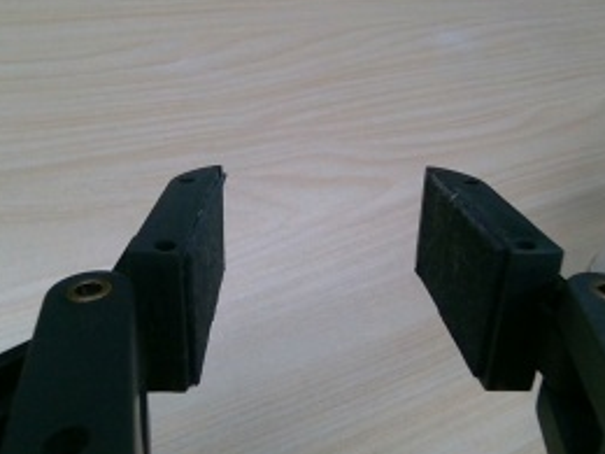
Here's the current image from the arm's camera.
Which of the two, the surface at <305, 362> or the surface at <154, 73>, is further from the camera?
A) the surface at <154, 73>
B) the surface at <305, 362>
A)
Which one's further back, the surface at <457, 369> or the surface at <589, 15>?
A) the surface at <457, 369>
B) the surface at <589, 15>
B)
How far would I have to move to get from the surface at <305, 362> to the surface at <154, 73> in a straight line?
A) 88 mm
B) 182 mm
C) 43 mm
D) 21 mm
B)
Give me the range from the camera to the surface at <501, 1>.
A) 834 mm
B) 1635 mm
C) 425 mm
D) 217 mm
C)
Which is closest to the camera between the surface at <413, 103> and the surface at <420, 26>?
A) the surface at <413, 103>
B) the surface at <420, 26>
A)
How much distance lies between the surface at <420, 26> and the surface at <457, 369>, point to point?
A) 263 mm
B) 526 mm
A)
Next, the distance between the surface at <589, 15> and the surface at <501, 1>.
A) 87 mm
B) 45 mm
C) 12 mm
D) 23 mm
A)
